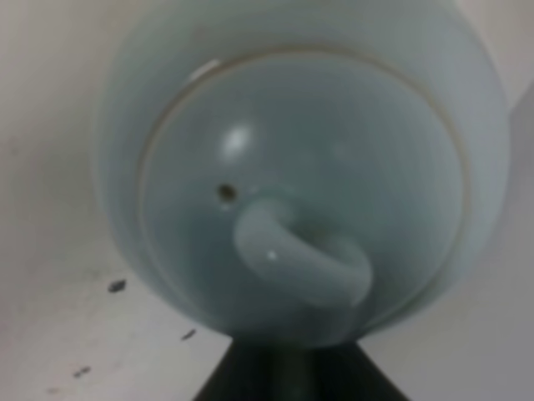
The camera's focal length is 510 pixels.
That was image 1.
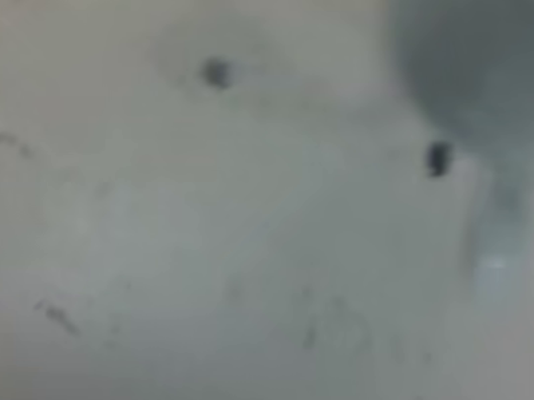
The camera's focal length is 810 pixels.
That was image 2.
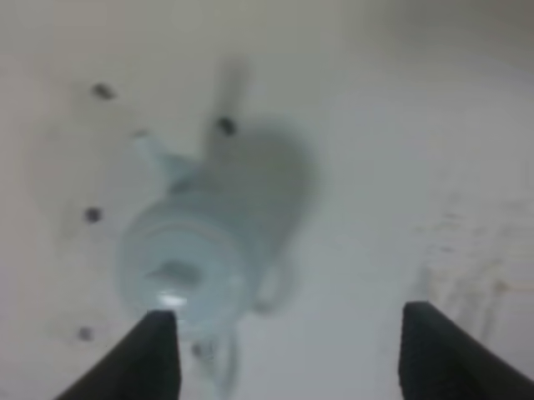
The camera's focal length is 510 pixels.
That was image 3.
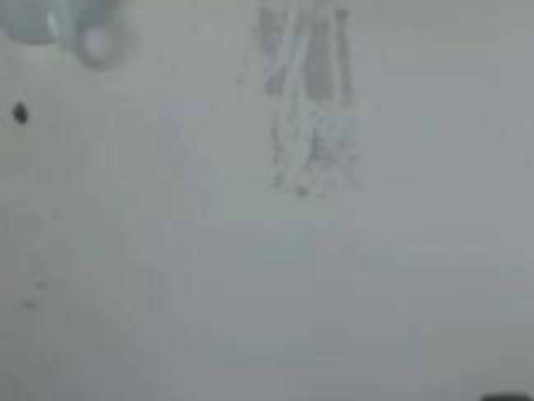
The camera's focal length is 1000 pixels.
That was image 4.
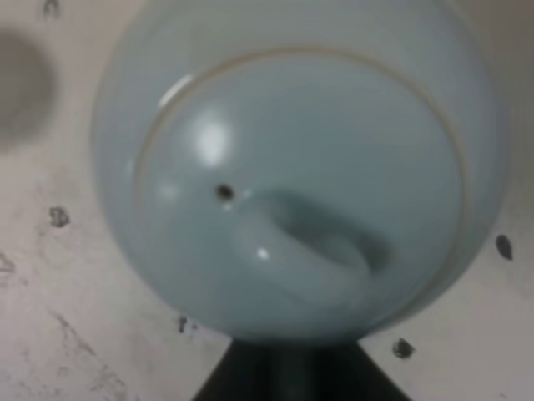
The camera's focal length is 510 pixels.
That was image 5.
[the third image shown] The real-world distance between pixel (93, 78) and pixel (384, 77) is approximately 15.6 cm.
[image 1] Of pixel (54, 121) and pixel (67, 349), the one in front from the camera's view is pixel (54, 121).
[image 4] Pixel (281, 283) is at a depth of 41.5 cm.
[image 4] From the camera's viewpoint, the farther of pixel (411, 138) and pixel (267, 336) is pixel (411, 138).
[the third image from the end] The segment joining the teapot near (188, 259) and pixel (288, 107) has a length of 10.2 cm.
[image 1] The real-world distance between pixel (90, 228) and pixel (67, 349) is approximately 9.3 cm.
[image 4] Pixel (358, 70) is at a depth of 48.4 cm.
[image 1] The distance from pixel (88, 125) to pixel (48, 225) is 5.0 cm.
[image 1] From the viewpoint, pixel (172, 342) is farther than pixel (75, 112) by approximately 15.6 cm.
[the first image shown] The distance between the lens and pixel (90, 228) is 22.1 cm.
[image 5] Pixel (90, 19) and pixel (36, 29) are 2.7 cm apart.
